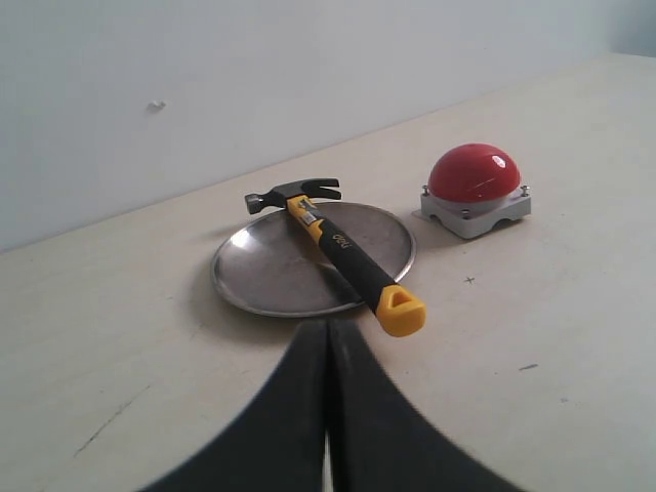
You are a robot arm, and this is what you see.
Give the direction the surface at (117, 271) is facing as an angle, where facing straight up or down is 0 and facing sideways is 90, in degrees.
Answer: 0 deg
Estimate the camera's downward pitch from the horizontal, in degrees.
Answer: 32 deg
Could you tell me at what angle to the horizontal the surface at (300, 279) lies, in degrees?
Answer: 2 deg
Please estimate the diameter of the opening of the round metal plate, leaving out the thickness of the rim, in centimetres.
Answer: 18.5 cm
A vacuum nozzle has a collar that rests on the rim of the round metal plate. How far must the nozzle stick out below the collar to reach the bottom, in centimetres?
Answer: 1.4 cm
